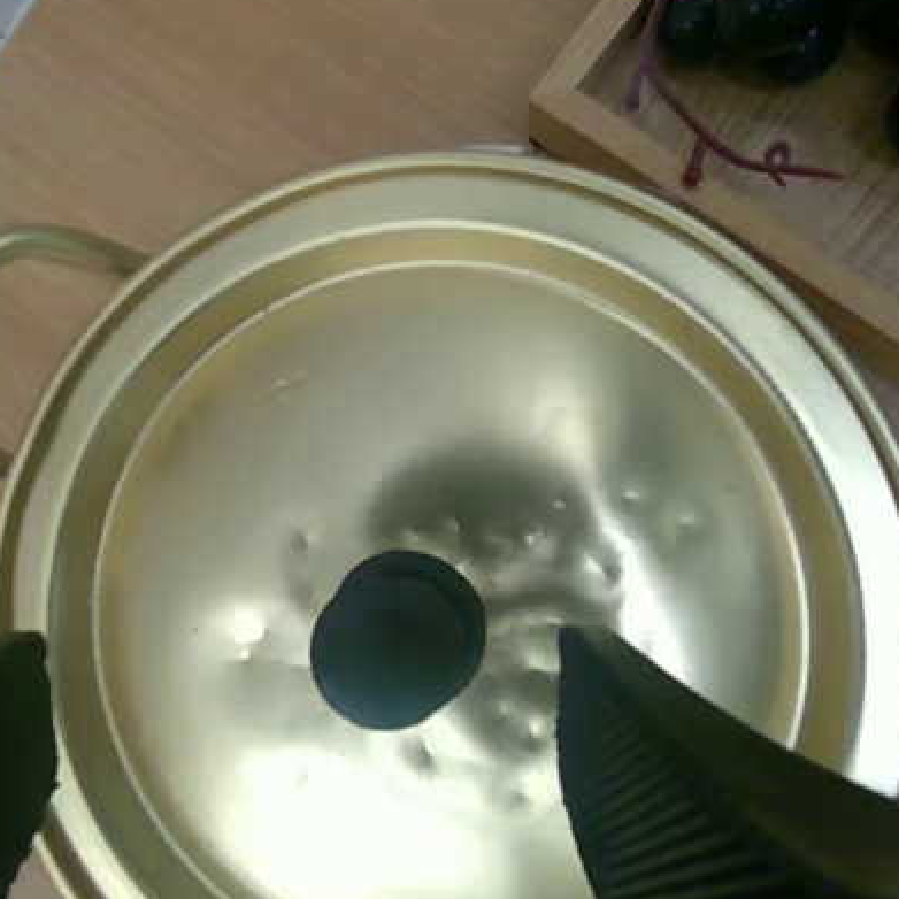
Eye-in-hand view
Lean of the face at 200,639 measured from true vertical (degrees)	80
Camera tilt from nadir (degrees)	7
